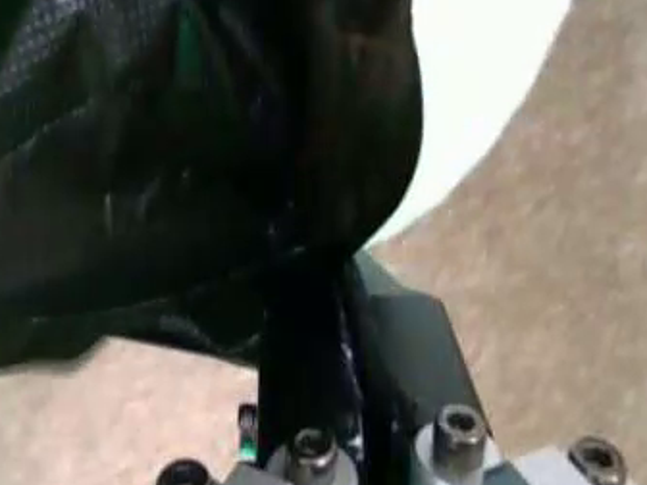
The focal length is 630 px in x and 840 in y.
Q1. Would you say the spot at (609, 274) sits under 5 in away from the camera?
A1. No

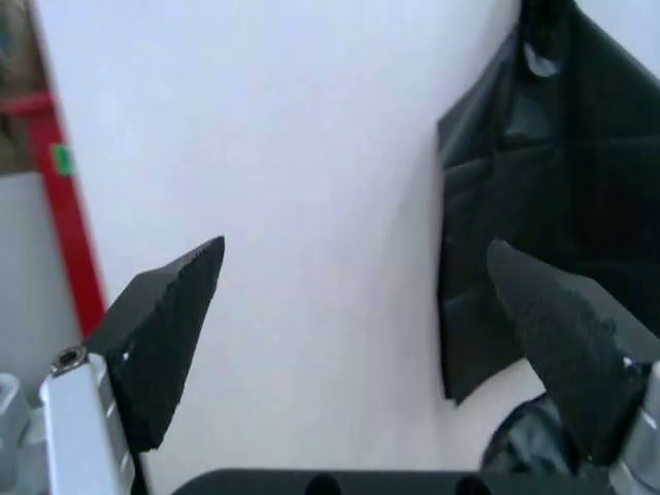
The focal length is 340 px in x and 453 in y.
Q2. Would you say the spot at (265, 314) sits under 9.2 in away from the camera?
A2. No

